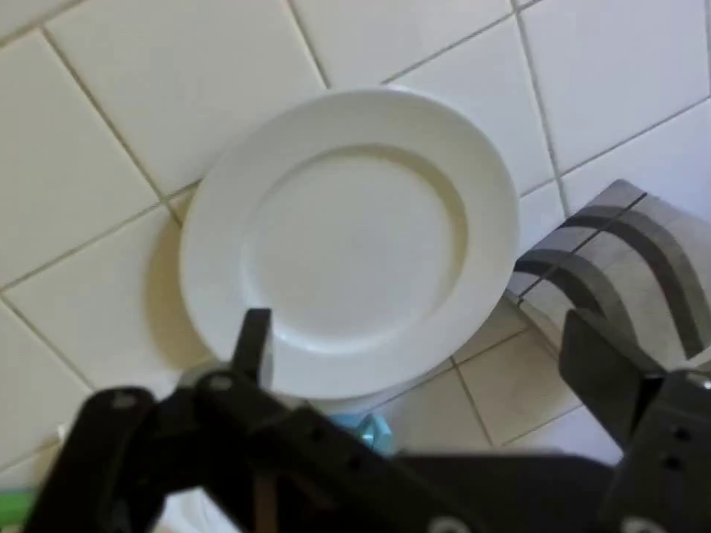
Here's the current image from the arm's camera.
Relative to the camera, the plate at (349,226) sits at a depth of 34cm.
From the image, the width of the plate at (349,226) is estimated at 21cm.
